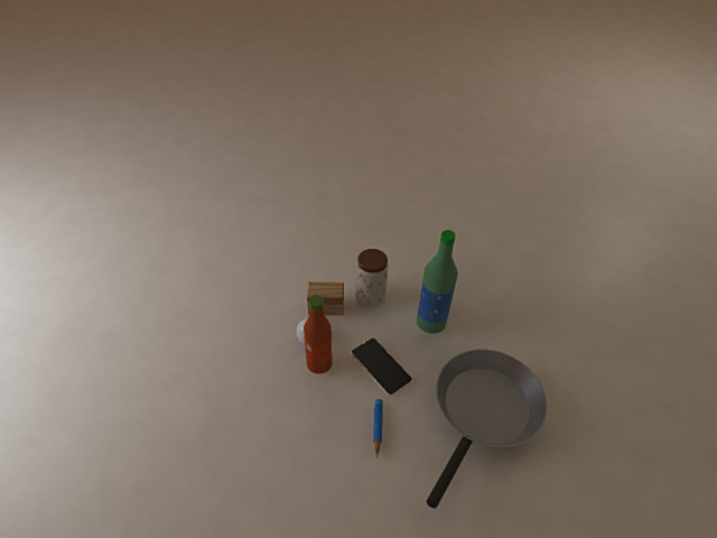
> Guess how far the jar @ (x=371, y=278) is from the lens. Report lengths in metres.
1.3 metres.
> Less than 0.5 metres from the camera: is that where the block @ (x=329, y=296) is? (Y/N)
N.
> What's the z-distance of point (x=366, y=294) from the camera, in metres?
1.4 metres.
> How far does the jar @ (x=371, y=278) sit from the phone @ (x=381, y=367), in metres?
0.2 metres.
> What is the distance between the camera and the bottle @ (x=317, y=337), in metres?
1.2 metres.
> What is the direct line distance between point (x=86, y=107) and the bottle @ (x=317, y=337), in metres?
1.5 metres.
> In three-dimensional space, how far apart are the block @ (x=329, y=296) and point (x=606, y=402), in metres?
0.7 metres.
